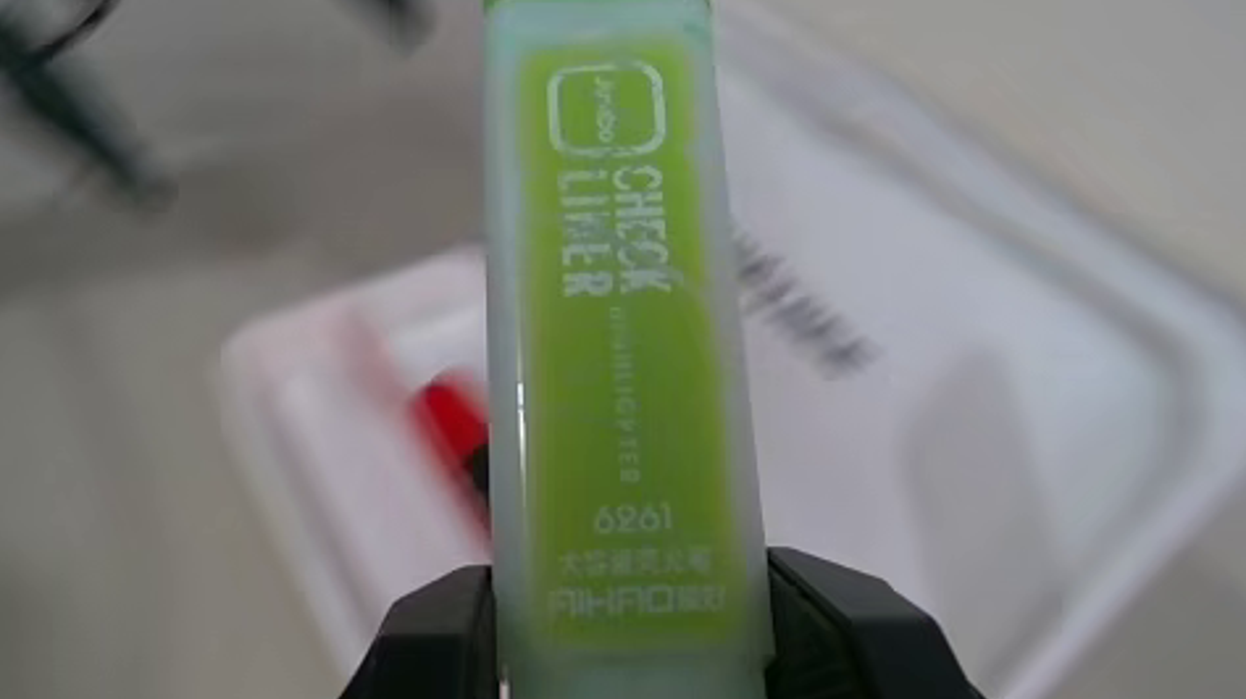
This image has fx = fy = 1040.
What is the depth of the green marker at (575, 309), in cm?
9.9
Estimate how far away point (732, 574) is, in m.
0.090
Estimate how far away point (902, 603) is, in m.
0.080
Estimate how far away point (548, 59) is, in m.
0.103
